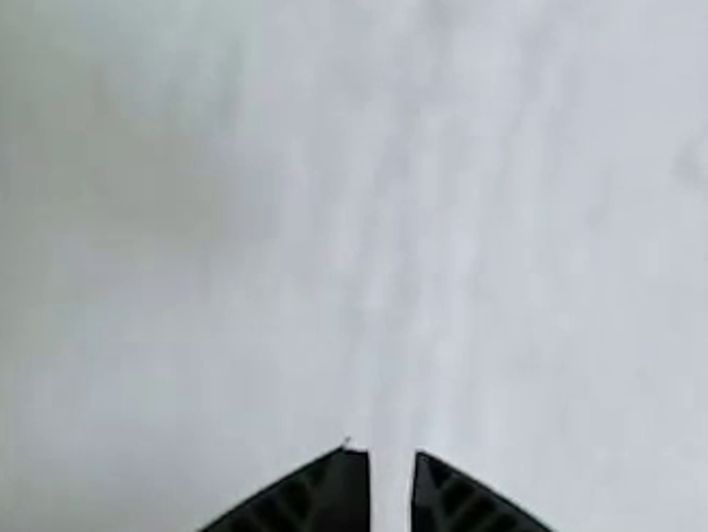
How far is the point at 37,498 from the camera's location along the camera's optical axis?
7.15 inches

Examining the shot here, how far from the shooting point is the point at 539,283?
6.31 inches

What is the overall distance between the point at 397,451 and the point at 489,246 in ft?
0.131

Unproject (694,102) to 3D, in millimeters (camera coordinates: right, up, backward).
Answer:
(53, 26, -152)

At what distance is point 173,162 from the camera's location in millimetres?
166

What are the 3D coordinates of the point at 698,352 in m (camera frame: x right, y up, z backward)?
(0.057, -0.014, -0.158)

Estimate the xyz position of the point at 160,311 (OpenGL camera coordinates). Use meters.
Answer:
(-0.034, -0.008, -0.171)

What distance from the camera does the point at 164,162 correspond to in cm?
16.7

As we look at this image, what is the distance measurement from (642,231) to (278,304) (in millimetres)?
62

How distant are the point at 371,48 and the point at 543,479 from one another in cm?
7.8

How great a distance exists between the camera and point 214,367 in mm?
172

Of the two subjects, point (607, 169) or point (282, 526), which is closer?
point (282, 526)

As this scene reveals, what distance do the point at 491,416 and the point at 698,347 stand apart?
3.6 cm

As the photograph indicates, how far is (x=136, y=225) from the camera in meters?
0.169

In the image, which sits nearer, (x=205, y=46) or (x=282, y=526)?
(x=282, y=526)

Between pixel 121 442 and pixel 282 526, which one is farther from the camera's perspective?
pixel 121 442

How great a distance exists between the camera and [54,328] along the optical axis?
17.5 cm

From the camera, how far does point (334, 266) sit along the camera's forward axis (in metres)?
0.165

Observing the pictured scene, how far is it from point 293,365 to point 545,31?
0.227ft

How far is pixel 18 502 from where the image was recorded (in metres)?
0.182

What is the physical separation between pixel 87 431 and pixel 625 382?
0.096 meters
